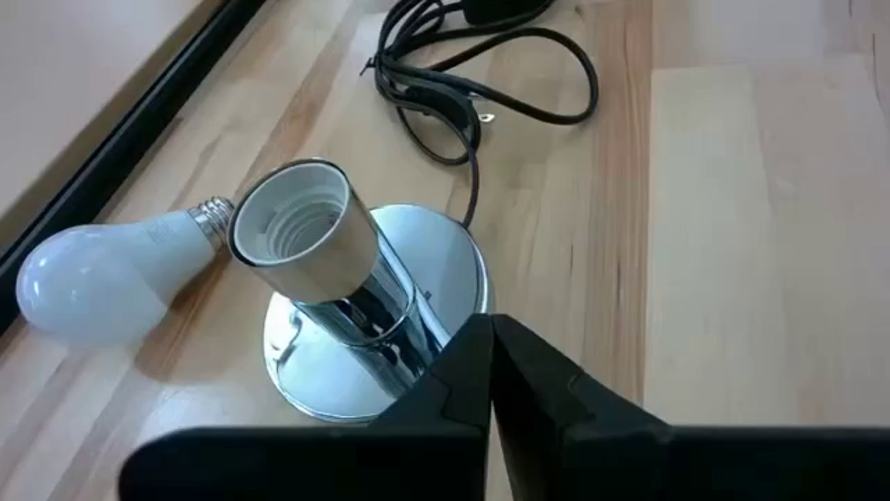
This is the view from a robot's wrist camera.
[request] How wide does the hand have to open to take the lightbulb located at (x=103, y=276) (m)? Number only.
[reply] 0.053
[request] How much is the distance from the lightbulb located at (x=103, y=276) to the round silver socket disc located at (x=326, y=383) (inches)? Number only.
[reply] 4.5
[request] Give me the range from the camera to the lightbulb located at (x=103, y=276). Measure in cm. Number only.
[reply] 19.8
